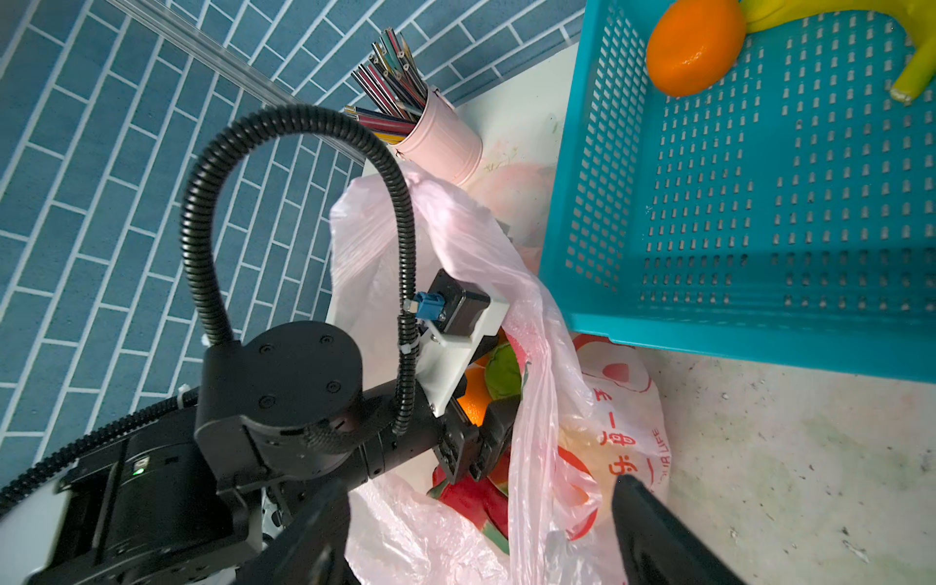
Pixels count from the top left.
The gap from the gripper tips to the bag at (x=414, y=541) is around 0.21 metres.
The gap from the gripper tips to the teal basket at (x=742, y=218) is around 0.31 metres.
The gap from the gripper tips to the yellow banana at (x=758, y=19) is around 0.42 metres.
The gap from the gripper tips to the orange at (x=697, y=39) is around 0.38 metres.
